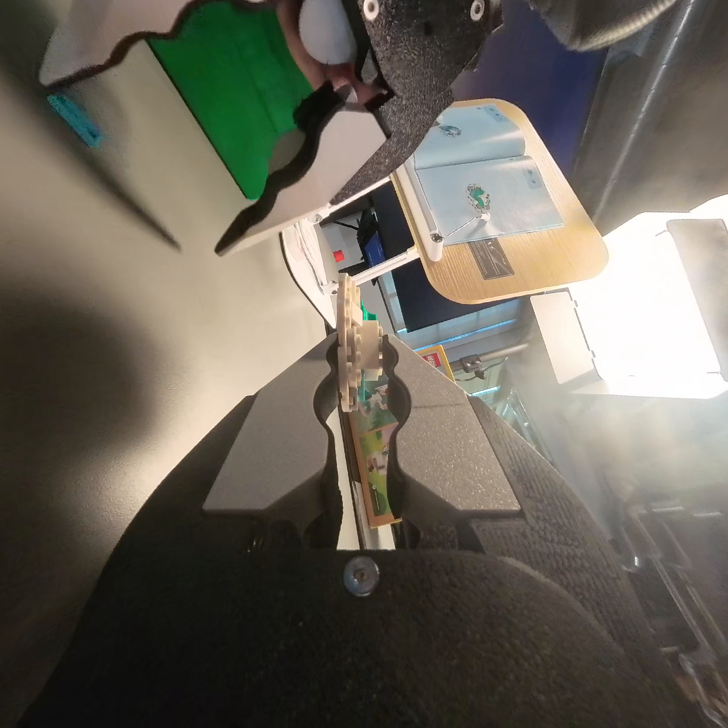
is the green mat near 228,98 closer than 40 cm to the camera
yes
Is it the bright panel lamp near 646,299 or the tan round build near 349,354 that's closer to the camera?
tan round build
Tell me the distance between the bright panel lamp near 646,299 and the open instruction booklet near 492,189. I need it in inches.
9.2
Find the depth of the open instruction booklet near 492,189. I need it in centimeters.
40.3
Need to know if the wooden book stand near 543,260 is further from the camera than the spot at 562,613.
yes
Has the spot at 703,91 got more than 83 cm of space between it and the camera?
yes
